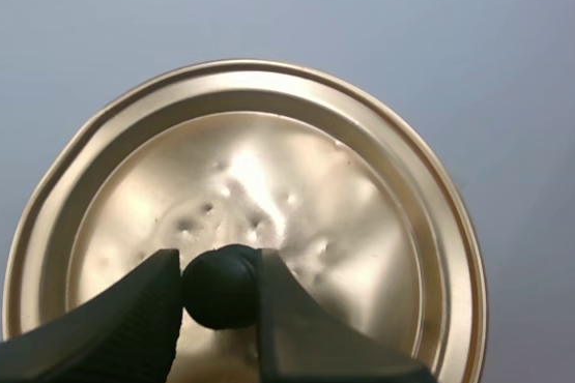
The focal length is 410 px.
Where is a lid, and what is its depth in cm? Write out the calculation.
Location: (248, 151)
Endpoints: (41, 182), (479, 255)
Apparent size = sqrt((479 - 41)^2 + (255 - 182)^2) = 444 px
Physical size ≈ 15.6 cm
Depth = focal length * physical size / apparent size = 410 * 15.6 / 444 = 14.4 cm
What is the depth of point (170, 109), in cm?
15.5
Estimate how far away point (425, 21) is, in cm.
33.9
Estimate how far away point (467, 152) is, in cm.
38.5
